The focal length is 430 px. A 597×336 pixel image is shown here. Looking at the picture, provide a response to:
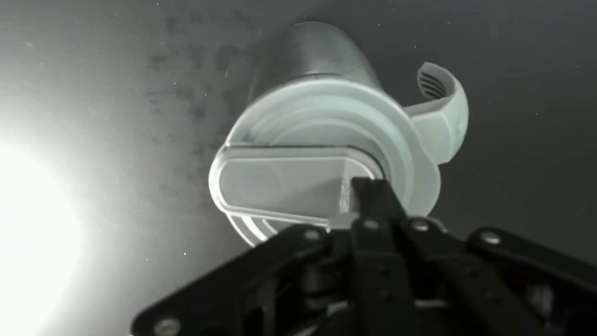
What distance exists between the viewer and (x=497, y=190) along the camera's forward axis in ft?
1.473

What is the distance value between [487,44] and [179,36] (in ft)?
0.916

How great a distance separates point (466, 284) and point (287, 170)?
0.088 meters

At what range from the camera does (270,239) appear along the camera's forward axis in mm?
119

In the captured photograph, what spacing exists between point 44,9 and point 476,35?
38.7 centimetres

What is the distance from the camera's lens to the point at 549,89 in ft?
1.335

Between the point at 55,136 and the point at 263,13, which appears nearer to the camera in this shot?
the point at 263,13

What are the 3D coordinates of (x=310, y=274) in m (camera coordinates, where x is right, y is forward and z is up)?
(0.003, 0.120, -0.030)

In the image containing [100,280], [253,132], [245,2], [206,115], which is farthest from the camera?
[100,280]

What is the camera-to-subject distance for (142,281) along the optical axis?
49.5cm

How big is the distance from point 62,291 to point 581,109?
588mm

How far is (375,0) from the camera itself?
0.375 metres

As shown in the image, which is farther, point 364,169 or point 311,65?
point 311,65

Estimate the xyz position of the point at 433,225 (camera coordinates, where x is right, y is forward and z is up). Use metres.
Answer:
(0.041, 0.131, -0.017)

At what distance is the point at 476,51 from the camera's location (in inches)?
15.46

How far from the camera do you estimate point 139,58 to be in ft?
1.293

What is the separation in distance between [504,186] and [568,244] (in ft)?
0.358

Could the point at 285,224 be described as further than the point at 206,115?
No

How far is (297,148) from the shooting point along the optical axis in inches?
6.59

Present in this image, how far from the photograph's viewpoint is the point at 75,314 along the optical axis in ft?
1.683

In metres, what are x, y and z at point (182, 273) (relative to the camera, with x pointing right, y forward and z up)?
(-0.132, 0.490, -0.120)

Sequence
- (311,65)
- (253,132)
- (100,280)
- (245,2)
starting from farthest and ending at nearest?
(100,280), (245,2), (311,65), (253,132)
